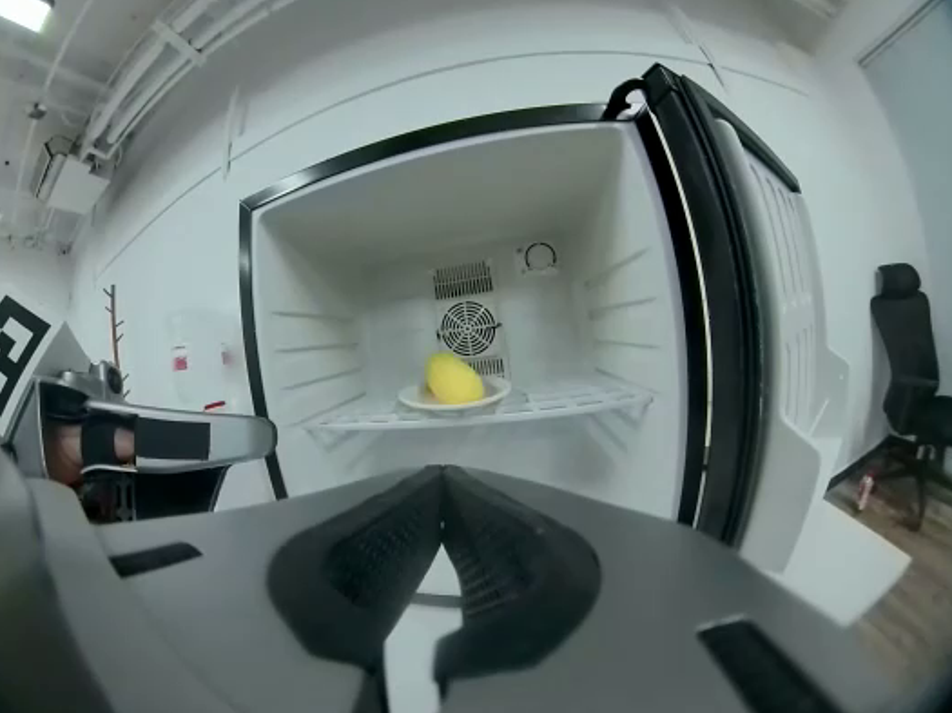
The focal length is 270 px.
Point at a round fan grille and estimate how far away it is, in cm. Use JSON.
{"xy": [466, 327], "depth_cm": 40.9}
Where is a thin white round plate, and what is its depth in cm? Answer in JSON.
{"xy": [495, 394], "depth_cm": 24.8}
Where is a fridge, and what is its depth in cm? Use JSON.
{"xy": [617, 258], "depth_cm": 24.7}
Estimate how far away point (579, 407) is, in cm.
22.6
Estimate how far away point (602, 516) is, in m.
0.06
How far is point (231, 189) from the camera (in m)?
1.09
